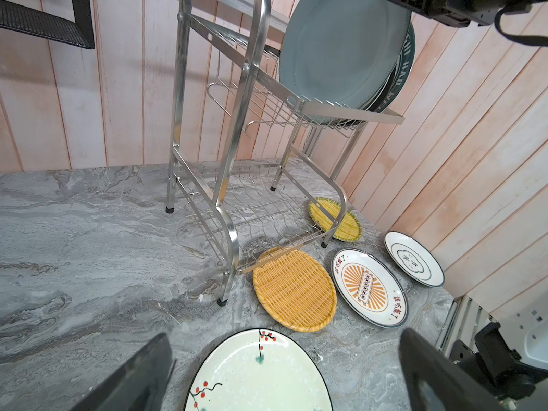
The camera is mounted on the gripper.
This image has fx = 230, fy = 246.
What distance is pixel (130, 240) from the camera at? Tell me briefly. 0.427 m from the camera.
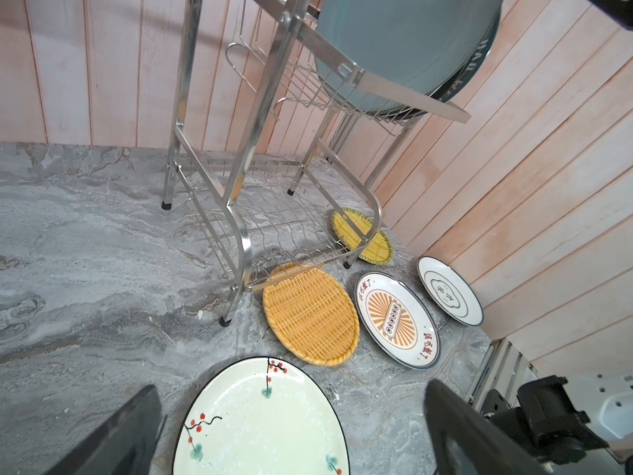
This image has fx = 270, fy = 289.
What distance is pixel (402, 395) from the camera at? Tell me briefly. 0.447 m from the camera.
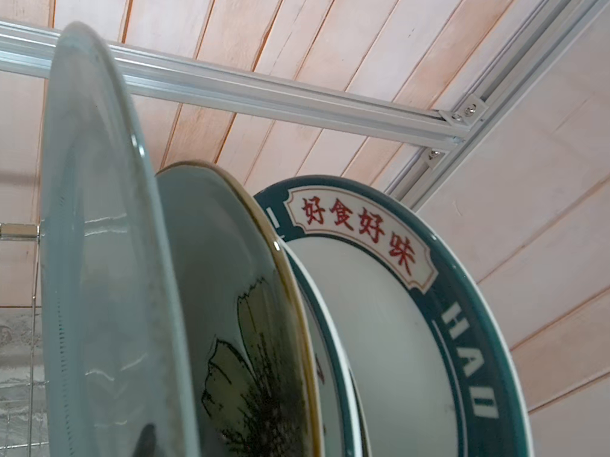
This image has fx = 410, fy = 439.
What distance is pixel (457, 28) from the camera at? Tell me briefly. 0.498 m from the camera.
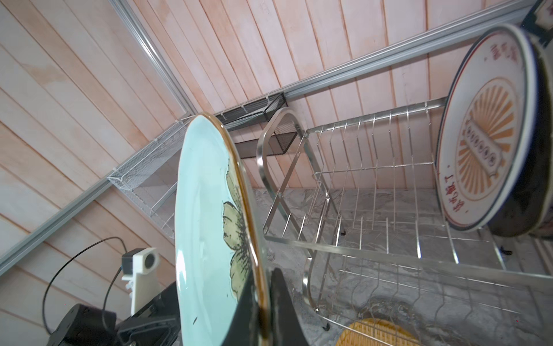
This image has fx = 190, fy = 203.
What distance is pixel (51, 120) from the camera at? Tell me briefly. 0.537 m from the camera.
